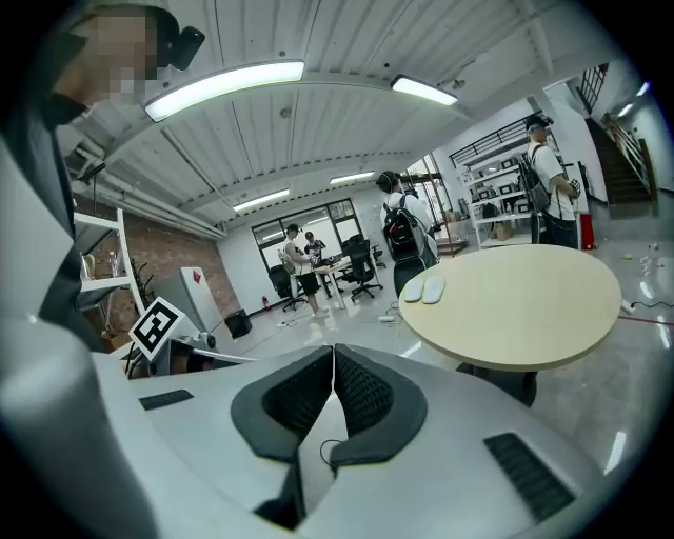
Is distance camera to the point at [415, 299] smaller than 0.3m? no
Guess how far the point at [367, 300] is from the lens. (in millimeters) Measured from the camera, the point at [367, 300] is 2854mm away.
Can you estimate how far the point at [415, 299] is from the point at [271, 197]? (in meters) Going straight from the point at [271, 197] to the point at [415, 299] covers 3.316m.
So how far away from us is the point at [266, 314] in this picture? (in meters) Along the camera's viewing axis, the point at [266, 314] is 4.138m out.
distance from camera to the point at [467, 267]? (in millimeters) Looking through the camera, the point at [467, 267] is about 751mm away.
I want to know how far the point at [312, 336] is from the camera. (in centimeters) The point at [312, 336] is at a depth of 227.7cm.
